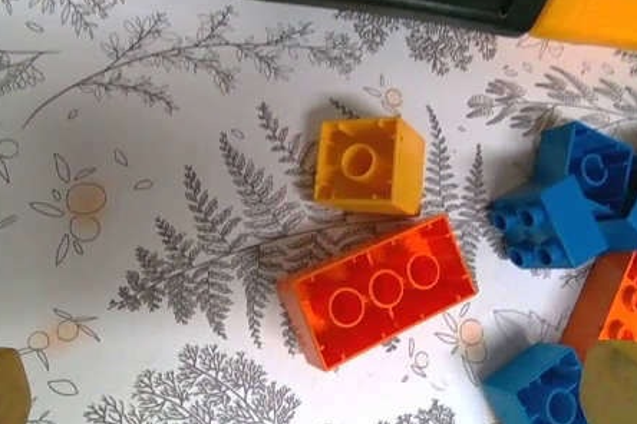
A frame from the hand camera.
Looking down the gripper's axis, the fingertips are behind the blue lego seen at (x=548, y=225) by 10.9 cm.
The left/right displacement of the blue lego seen at (x=548, y=225) relative to the tool tip is 9.4 cm to the right.
